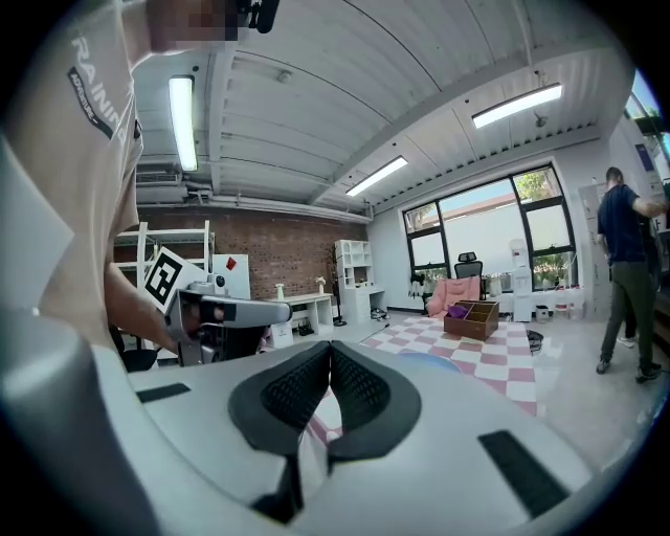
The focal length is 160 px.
Q: How far off is the surface at (217, 207) from whoever took this picture? (Unit: metres)
A: Roughly 2.47 meters.
Q: Estimate how far from the lens the surface at (431, 220) is. (Unit: metres)
A: Roughly 3.32 meters.
Q: Can you estimate how far the surface at (372, 304) is from the surface at (431, 220)? (Unit: metres)
A: Roughly 2.60 meters.
